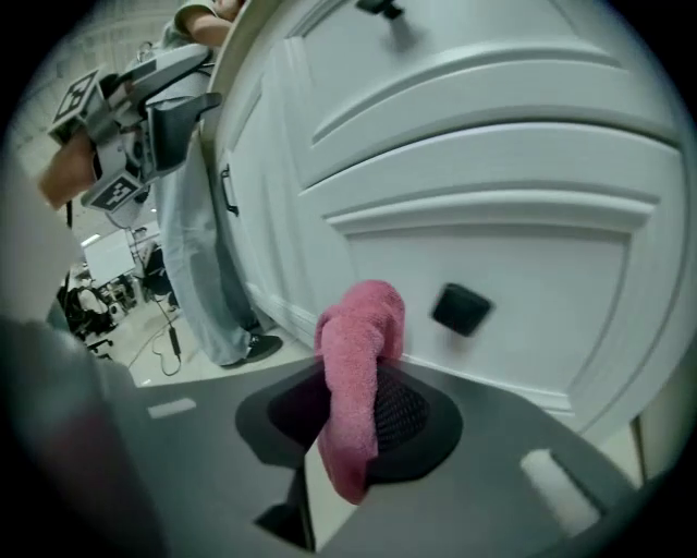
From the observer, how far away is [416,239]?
0.106 metres

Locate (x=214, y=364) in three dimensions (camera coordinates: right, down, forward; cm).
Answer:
(-52.3, 34.1, 48.3)

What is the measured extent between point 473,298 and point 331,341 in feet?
0.286

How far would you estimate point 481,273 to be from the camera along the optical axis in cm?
8.5

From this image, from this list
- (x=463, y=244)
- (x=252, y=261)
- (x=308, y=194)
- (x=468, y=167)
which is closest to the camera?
(x=468, y=167)

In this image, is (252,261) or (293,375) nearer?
(293,375)

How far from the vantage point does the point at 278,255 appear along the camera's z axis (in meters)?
0.265

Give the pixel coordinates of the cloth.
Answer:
(356, 366)

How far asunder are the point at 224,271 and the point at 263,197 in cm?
51.3

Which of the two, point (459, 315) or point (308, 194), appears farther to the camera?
point (308, 194)

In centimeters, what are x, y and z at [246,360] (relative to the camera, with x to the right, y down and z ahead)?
(-37.5, 30.5, 50.4)

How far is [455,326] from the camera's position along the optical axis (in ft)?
0.303

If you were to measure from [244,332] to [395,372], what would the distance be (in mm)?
664

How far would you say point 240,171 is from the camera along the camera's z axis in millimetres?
259

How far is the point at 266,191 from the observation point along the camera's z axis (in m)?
0.213

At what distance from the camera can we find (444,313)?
3.80 inches

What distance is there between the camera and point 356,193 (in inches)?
4.56

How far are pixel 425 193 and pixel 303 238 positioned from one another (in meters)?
0.145
